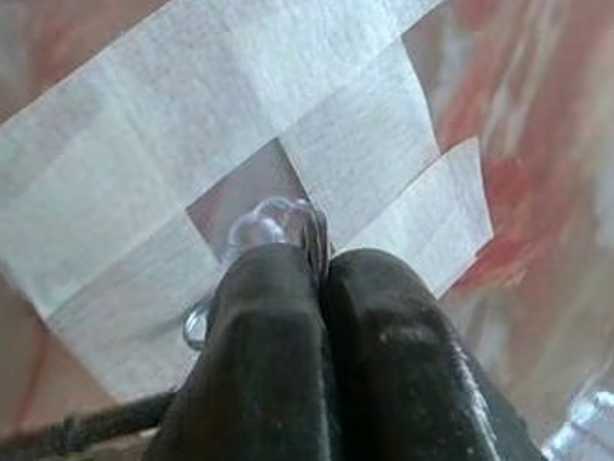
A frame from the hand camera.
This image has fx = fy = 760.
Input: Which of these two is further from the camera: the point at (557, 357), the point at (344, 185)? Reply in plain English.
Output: The point at (557, 357) is farther.
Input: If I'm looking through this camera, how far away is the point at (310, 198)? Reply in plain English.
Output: About 0.168 m from the camera.
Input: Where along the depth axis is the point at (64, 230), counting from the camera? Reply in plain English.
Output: About 0.136 m.
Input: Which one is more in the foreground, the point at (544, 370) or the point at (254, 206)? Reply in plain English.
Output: The point at (254, 206) sits closer.
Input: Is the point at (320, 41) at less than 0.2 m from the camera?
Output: yes
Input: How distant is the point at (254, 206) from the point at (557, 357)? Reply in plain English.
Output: Looks like 0.141 m.
